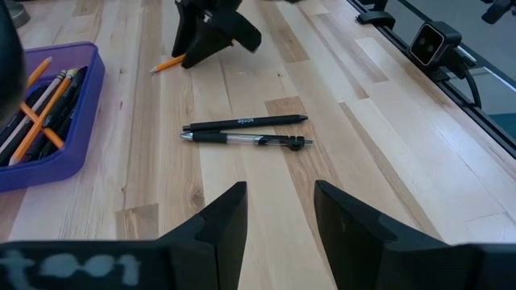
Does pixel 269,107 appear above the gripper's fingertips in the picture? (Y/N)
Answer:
Y
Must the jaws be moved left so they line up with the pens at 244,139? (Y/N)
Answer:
Y
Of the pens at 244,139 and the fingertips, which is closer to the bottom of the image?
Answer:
the fingertips
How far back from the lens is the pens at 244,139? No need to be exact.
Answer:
about 29 cm
